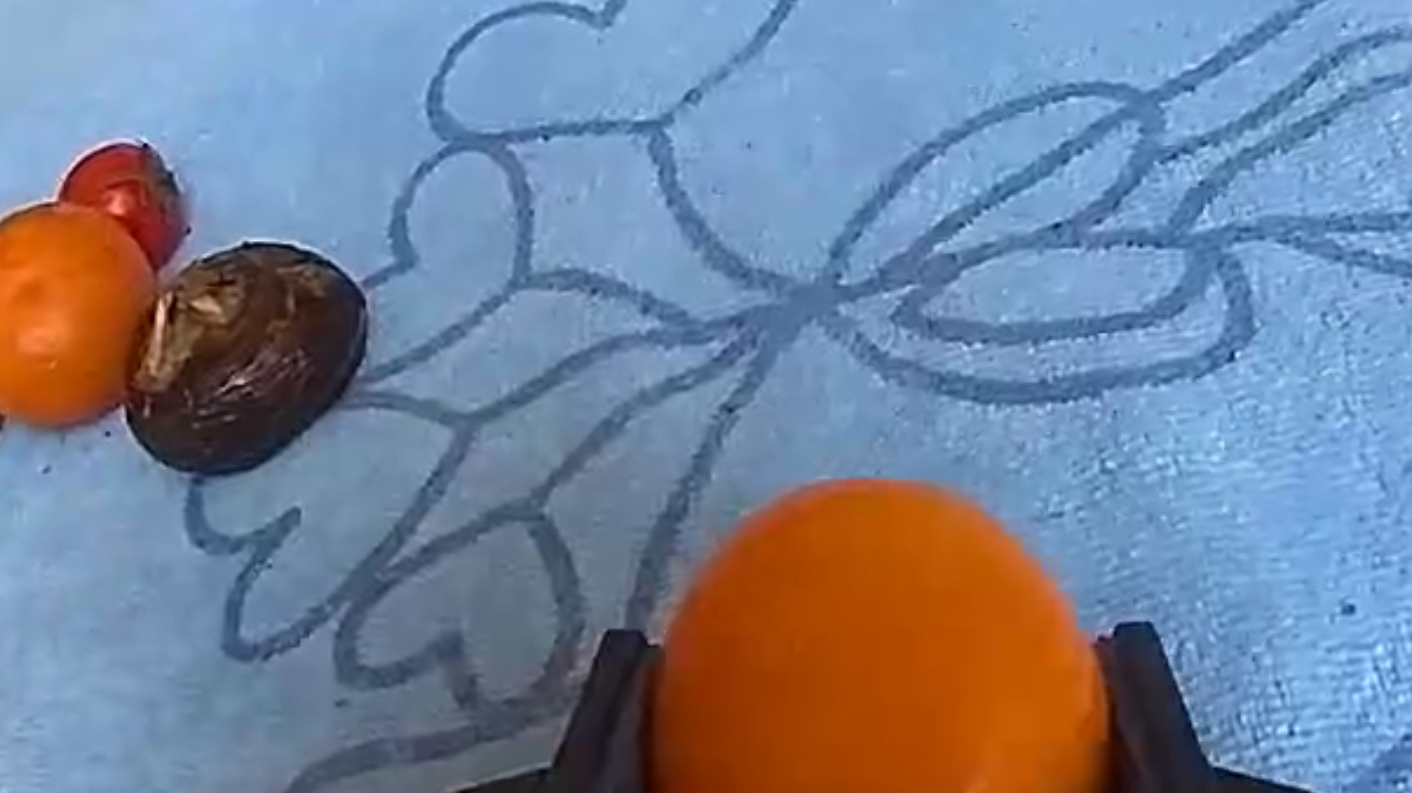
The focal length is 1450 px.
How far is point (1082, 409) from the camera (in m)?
0.176
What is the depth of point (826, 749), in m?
0.101
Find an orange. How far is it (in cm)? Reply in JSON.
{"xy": [885, 726], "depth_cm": 10.1}
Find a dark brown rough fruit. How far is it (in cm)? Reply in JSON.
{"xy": [259, 334], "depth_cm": 20.3}
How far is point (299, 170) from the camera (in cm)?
26.4
